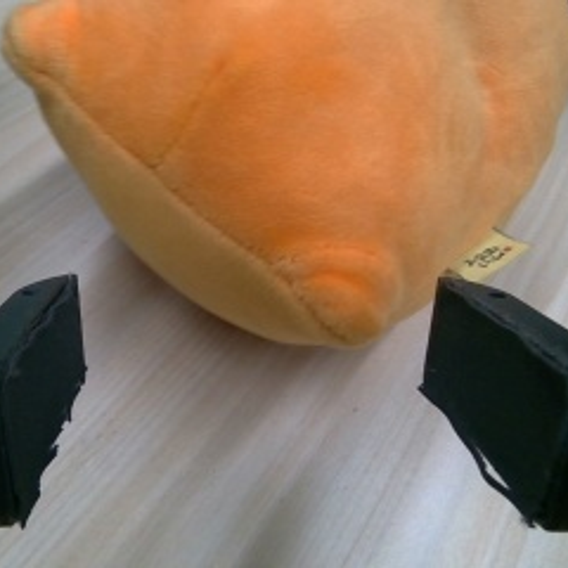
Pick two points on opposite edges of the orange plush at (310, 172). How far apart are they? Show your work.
Real span ≈ 12.5 cm
Opposite edges: (79, 172), (536, 172)
Span in pixels = 536 − 79 = 457 px
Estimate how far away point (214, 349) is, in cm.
16.0
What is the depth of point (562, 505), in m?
0.071
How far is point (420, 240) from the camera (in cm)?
11.7
